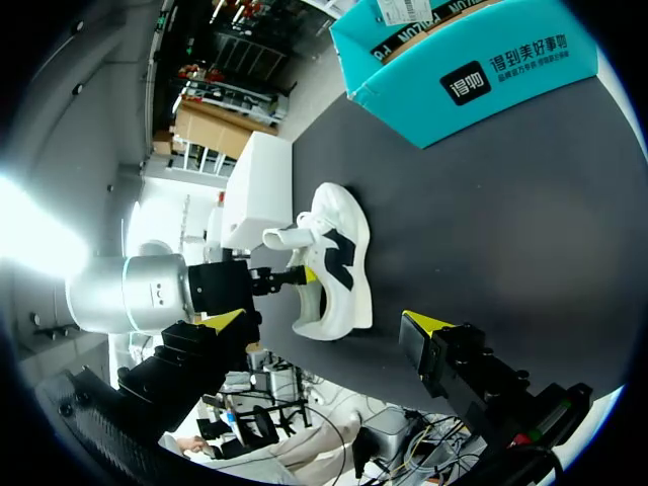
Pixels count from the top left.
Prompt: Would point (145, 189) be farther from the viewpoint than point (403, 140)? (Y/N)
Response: Y.

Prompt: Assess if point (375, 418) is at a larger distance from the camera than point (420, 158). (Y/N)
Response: Y.

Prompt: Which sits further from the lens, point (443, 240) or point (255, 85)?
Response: Point (255, 85).

